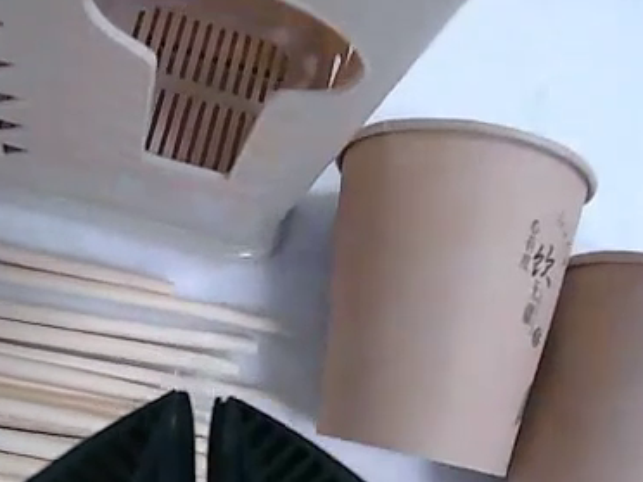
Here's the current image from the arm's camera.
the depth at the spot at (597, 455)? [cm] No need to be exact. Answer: 21
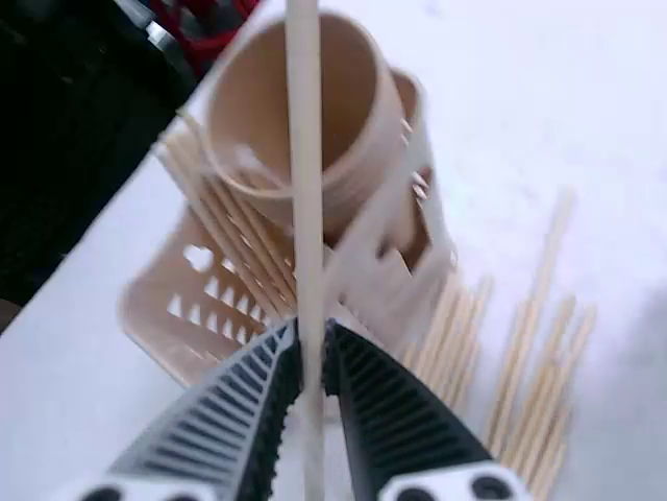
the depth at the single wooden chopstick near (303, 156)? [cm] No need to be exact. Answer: 11
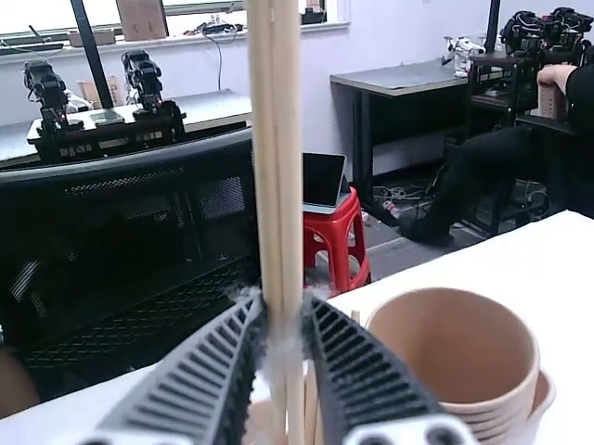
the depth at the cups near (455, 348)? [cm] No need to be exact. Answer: 22
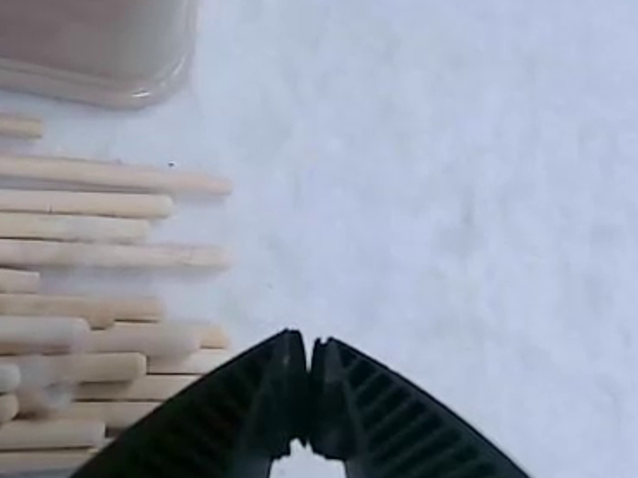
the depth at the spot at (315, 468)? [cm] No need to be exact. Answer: 19
